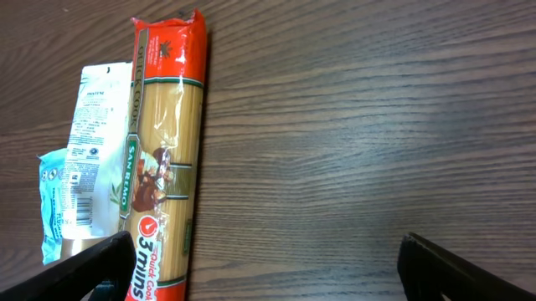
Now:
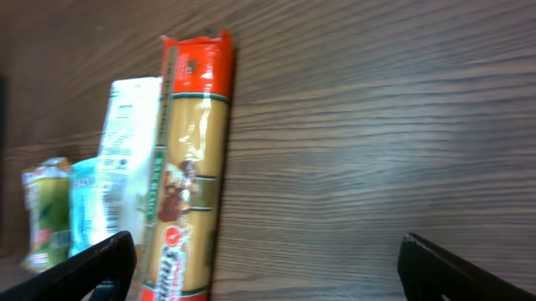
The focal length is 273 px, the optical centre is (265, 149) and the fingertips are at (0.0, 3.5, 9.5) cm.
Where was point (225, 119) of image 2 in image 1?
[200, 105]
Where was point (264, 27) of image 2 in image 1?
[239, 8]
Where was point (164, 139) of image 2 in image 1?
[136, 126]
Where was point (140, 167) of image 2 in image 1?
[112, 156]
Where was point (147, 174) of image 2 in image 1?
[121, 163]
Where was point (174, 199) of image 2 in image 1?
[149, 188]
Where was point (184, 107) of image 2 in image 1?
[157, 93]
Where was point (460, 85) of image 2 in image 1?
[433, 67]
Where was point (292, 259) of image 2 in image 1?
[271, 245]
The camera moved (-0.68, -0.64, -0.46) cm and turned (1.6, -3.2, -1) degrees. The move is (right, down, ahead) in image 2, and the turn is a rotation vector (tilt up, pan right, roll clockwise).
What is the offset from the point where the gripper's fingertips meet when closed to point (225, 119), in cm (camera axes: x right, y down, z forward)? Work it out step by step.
In image 1: (200, 105)
Lens distortion: small
Corrected for the turn = (200, 105) rotated by (-1.6, 3.2, 1) degrees = (217, 112)
Shift in x = 217 - 225 = -8 px, too small to triangulate
Depth ~ 26.7 cm
Right of the camera = (x - centre x) * depth / focal length = (225 - 265) * 26.7 / 273 = -3.9 cm
Down from the camera = (y - centre y) * depth / focal length = (119 - 149) * 26.7 / 273 = -2.9 cm
Offset = (right, down, depth) - fingertips = (-3.9, -2.9, 26.7) - (0.0, 3.5, 9.5) = (-3.9, -6.4, 17.2) cm
Is that point where the fingertips would close? no
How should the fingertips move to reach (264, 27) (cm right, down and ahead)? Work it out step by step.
In image 1: (239, 8)
Lens distortion: small
Corrected for the turn = (239, 8) rotated by (-1.6, 3.2, 1) degrees = (257, 18)
Shift in y = 18 - 27 = -9 px, too small to triangulate
Depth ~ 27.0 cm
Right of the camera = (x - centre x) * depth / focal length = (264 - 265) * 27.0 / 273 = -0.1 cm
Down from the camera = (y - centre y) * depth / focal length = (27 - 149) * 27.0 / 273 = -12.1 cm
Offset = (right, down, depth) - fingertips = (-0.1, -12.1, 27.0) - (0.0, 3.5, 9.5) = (-0.1, -15.6, 17.5) cm
Is that point where the fingertips would close? no
